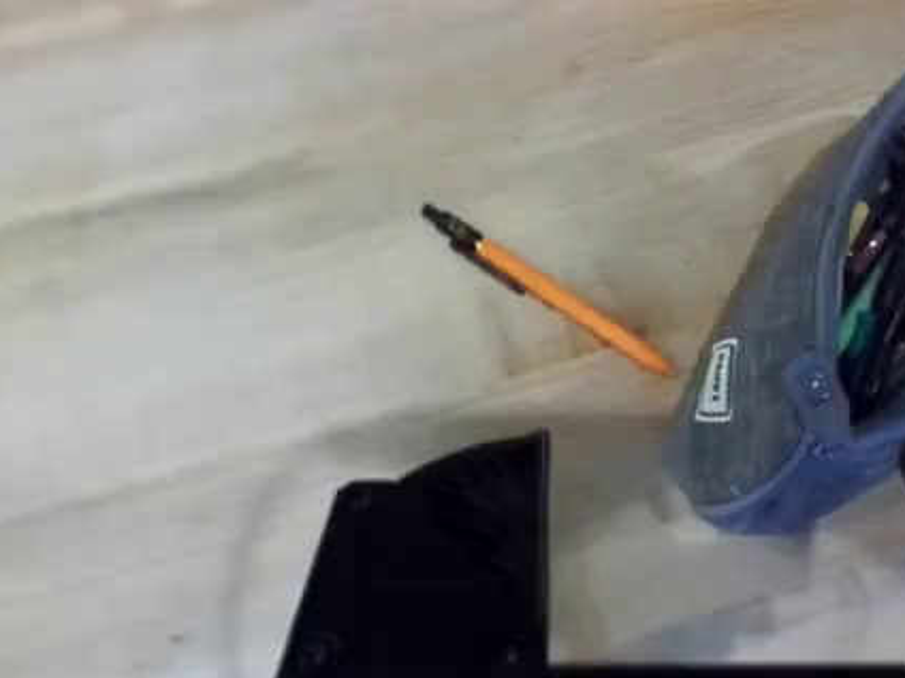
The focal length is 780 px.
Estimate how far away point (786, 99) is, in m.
0.410
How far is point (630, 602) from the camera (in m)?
0.372
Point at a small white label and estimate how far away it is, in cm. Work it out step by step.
Position in the image: (718, 380)
Edge pixels: (712, 420), (719, 341)
Apparent size = √((719 - 712)² + (420 - 341)²) = 79 px
Physical size ≈ 3.7 cm
Depth = focal length · physical size / apparent size = 780 · 3.7 / 79 = 36.5 cm
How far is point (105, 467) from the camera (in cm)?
36.0
